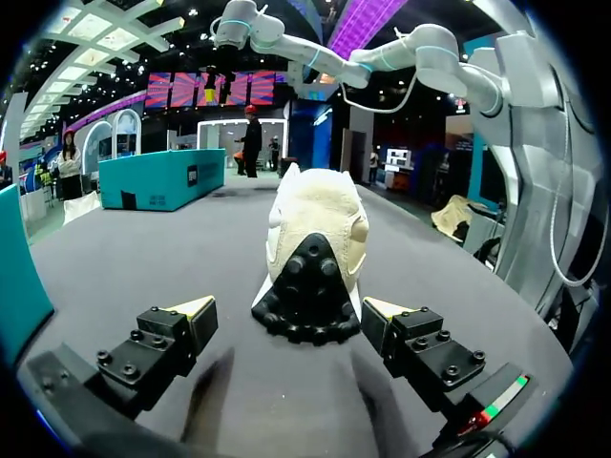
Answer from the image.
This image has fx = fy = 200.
Q1. Nearer to camera: the surface at (203, 117), or the surface at (465, 275)?
A1. The surface at (465, 275)

Q2. From this vantage point, how far off is the surface at (462, 282)?
A2. 0.20 meters

Q3. Distance to the surface at (401, 115) exceeds distance to the surface at (450, 292) by how much?
A3. 4.50 meters

Q4. What's the z-distance of the surface at (264, 76) from the camera?
A4. 4.70 meters

